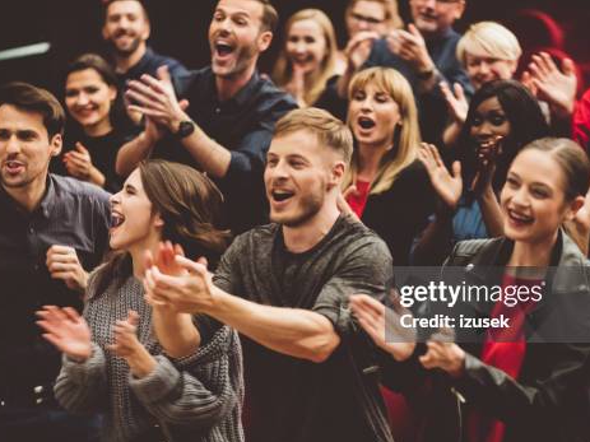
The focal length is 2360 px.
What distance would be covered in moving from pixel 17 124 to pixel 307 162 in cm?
121

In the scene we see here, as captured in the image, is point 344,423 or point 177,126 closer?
point 344,423

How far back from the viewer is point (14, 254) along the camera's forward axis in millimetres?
6307

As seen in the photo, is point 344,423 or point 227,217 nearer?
point 344,423

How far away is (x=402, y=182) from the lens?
628cm

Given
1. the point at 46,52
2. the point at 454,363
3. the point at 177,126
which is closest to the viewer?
the point at 454,363

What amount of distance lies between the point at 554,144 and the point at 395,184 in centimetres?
95

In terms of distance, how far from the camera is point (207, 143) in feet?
21.1

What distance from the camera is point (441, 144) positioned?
6.68 metres

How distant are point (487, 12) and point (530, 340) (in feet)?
11.7

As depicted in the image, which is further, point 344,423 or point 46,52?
point 46,52

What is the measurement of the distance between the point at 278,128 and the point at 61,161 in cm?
157

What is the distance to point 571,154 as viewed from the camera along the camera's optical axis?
534cm

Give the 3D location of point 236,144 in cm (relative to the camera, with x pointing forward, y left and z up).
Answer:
(676, 17, 22)

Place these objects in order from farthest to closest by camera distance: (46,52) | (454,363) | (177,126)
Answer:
(46,52)
(177,126)
(454,363)

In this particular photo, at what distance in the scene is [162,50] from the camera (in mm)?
8566

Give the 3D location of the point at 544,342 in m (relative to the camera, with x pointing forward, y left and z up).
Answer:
(5.20, -0.55, -0.27)

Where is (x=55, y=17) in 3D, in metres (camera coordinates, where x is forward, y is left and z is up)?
(7.97, 0.81, 0.69)

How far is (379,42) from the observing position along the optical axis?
745cm

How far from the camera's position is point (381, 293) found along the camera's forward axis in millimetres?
5218

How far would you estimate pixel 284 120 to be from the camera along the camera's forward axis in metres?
5.44

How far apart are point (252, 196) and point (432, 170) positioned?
2.23 feet

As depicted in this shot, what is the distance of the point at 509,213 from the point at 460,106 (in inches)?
52.6
